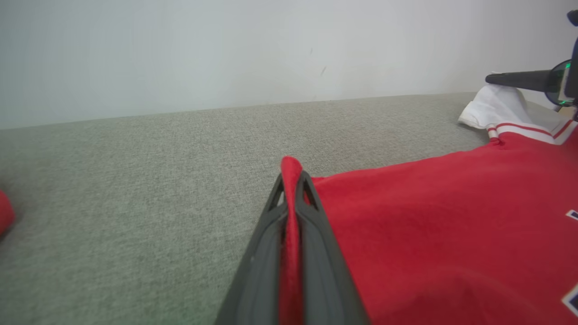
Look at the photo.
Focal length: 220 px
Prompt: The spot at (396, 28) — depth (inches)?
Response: 17 inches.

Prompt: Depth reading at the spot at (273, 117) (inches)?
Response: 9 inches.

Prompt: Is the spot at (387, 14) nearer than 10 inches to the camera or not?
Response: Nope.

